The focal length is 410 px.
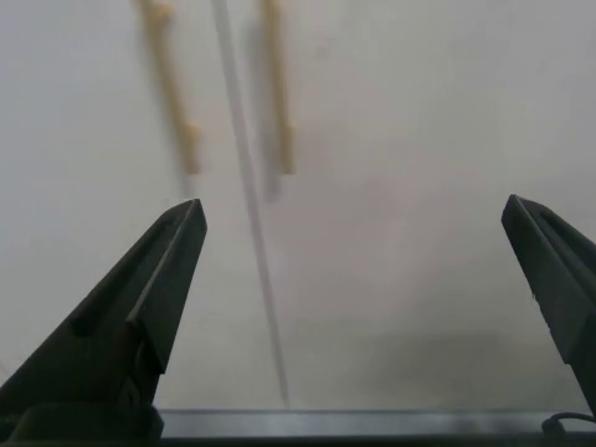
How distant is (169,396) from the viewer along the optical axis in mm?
616

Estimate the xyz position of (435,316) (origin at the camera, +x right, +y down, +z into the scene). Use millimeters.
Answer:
(165, 111, 472)

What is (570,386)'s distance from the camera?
571 mm

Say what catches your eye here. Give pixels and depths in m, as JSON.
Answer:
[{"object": "pale cabinet doors", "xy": [426, 186], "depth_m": 0.354}]

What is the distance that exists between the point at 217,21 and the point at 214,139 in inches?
3.56

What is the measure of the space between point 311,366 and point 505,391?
307 millimetres

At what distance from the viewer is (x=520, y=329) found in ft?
1.590

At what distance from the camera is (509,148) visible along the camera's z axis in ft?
1.068

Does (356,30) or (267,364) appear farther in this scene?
(267,364)

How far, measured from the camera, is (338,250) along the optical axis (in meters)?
0.408

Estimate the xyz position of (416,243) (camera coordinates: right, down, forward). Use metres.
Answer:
(0.119, 0.021, 0.398)

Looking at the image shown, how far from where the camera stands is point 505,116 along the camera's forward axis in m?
0.308

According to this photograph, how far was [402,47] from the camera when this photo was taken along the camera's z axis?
0.280 m

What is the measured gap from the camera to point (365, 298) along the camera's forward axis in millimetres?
455

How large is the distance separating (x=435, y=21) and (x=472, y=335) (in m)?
0.384

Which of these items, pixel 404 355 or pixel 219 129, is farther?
pixel 404 355

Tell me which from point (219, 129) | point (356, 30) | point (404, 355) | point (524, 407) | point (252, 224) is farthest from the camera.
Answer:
point (524, 407)

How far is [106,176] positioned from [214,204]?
9.4 centimetres
